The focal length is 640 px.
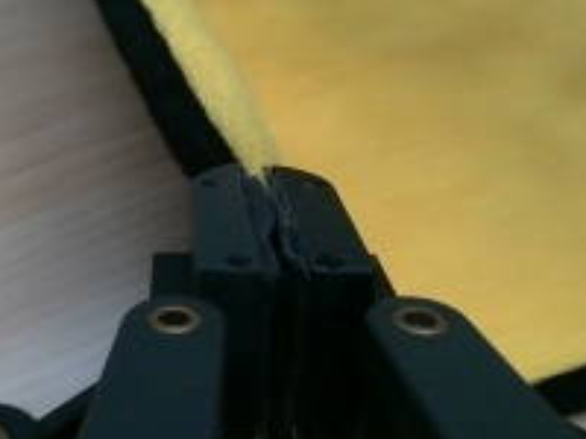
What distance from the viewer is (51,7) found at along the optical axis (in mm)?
226

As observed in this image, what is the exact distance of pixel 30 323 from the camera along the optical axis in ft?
0.527

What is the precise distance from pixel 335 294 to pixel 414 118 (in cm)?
14.0

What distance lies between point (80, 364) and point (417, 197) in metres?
0.109

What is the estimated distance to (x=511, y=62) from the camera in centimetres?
23.1

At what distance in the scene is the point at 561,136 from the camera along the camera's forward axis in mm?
217

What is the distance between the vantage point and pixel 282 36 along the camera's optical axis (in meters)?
0.226

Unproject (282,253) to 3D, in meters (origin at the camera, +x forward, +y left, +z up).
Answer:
(0.092, 0.002, -0.005)

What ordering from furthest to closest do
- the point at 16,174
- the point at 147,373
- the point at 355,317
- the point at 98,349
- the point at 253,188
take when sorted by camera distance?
the point at 16,174 > the point at 98,349 > the point at 253,188 > the point at 355,317 > the point at 147,373

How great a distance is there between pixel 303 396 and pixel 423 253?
0.107 metres

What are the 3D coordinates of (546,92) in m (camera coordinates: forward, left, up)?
(0.226, -0.083, 0.042)

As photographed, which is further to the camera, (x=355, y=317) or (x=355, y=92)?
(x=355, y=92)

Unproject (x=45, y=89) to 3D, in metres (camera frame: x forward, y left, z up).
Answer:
(0.204, 0.084, 0.044)

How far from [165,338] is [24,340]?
104 millimetres

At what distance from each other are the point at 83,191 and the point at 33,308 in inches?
1.56

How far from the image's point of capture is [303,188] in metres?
0.113

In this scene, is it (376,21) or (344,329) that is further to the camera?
(376,21)

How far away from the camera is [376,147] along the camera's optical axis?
207 mm

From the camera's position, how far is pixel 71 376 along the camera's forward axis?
0.155 metres

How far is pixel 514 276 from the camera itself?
0.614 feet

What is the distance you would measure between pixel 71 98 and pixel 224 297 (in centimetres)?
14.6

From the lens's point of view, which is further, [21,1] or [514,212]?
[21,1]

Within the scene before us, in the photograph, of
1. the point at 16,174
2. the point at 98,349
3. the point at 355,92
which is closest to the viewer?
the point at 98,349
